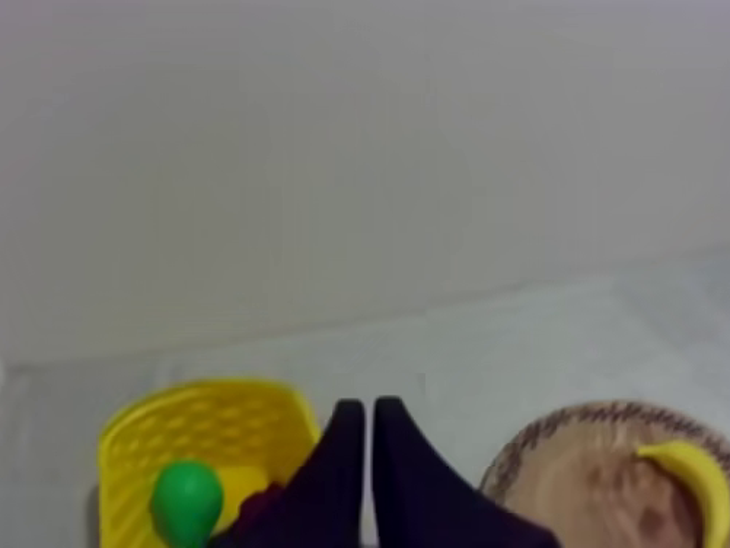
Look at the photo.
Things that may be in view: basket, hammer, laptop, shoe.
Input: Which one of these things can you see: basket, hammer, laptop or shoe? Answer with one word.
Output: Basket
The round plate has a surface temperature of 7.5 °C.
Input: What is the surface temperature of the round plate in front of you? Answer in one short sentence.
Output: The round plate's surface temperature is 7.5 °C.
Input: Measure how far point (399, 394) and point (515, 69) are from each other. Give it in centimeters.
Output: 40.8 cm
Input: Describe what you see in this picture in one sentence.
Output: My dark gripper fingers are above a pale surface, with a yellow basket holding a rounded green object and a dark red object on the left, and a round brownish plate with a yellow banana on the right.
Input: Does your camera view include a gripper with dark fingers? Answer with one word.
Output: Yes
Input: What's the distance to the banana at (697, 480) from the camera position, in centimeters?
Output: 44.1 cm
